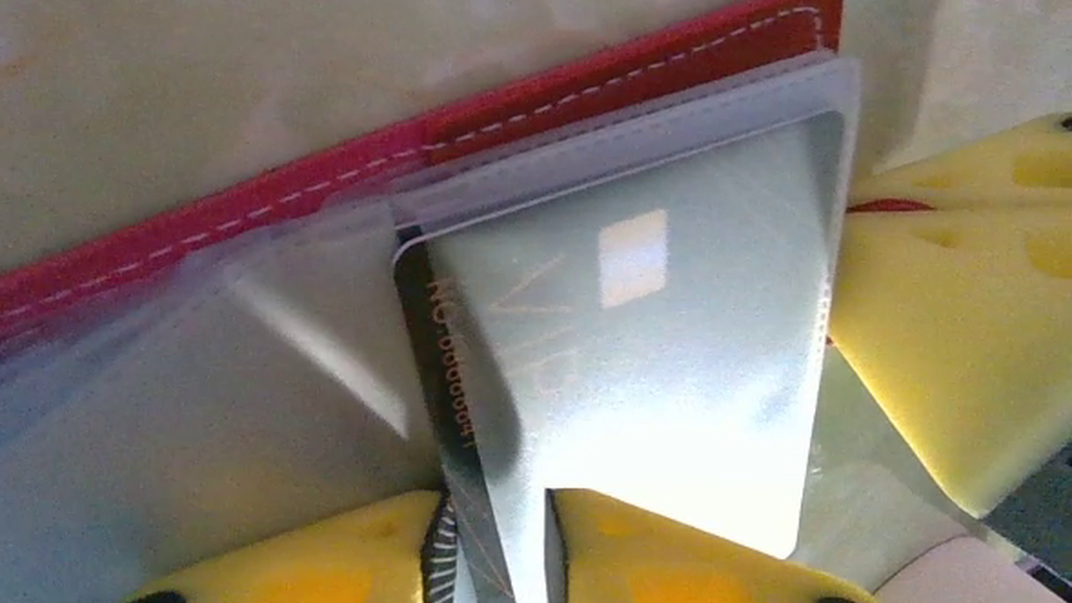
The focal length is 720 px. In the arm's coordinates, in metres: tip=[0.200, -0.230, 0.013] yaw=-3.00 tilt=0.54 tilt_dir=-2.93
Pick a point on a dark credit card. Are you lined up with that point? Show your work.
Dark credit card: pixel (636, 328)
Going straight down, the gripper lands at: (497, 478)
Error right in the image ≈ 0.014 m
Error up in the image ≈ 0.024 m
Image right, in the arm's axes = (cos(yaw), sin(yaw)) = (cos(-3.00), sin(-3.00)) = (-0.990, -0.141)
Image up, in the arm's axes = (-sin(yaw), cos(yaw)) = (0.141, -0.990)
Move = error right × image right + error up × image up = 0.014 × (-0.990, -0.141) + 0.024 × (0.141, -0.990) = (-0.010, -0.026) m
New position = tip + move = (0.200, -0.230) + (-0.010, -0.026) = (0.190, -0.256) m
Distance to move = √((-0.010)² + (-0.026)²) = 0.028 m
Lined up (within 0.02 m)? 0.028 ≥ 0.02, so no
